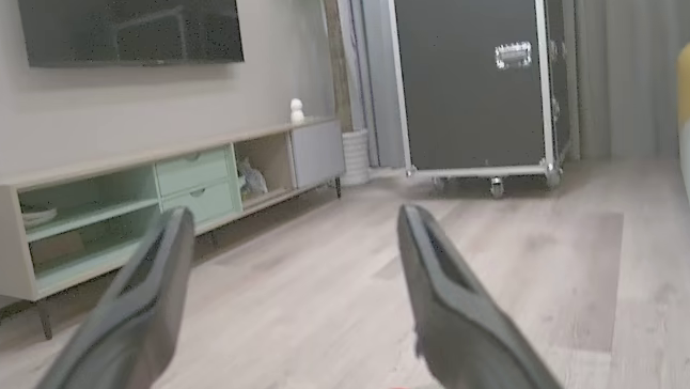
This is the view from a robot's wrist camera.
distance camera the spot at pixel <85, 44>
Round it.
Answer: about 1.9 m
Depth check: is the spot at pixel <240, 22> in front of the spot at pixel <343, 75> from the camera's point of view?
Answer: yes
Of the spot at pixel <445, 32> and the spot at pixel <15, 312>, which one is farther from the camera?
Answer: the spot at pixel <445, 32>
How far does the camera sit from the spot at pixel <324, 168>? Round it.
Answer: about 3.0 m
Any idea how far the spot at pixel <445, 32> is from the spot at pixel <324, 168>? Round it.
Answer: about 1.0 m
